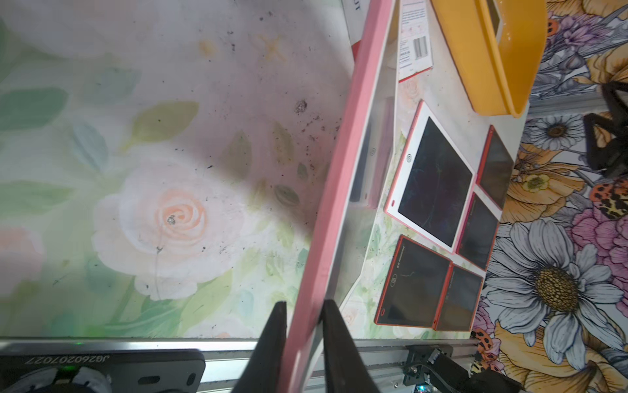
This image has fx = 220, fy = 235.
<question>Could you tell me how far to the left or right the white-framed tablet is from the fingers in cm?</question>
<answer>22.7 centimeters right.</answer>
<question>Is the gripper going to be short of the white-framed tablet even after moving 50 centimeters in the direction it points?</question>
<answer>No.</answer>
